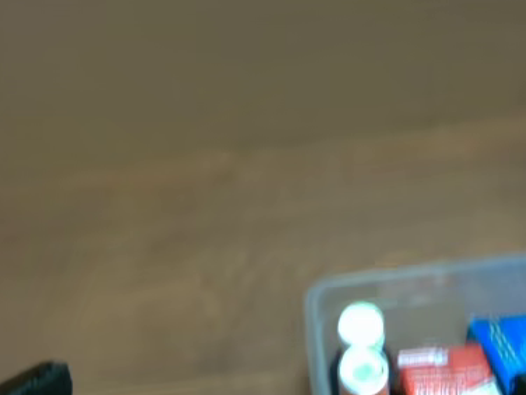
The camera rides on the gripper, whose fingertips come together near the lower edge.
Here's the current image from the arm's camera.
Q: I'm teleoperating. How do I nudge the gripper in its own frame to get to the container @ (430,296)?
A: 0.115 m right, then 0.138 m down, then 0.233 m forward.
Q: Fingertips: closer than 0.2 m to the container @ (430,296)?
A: No.
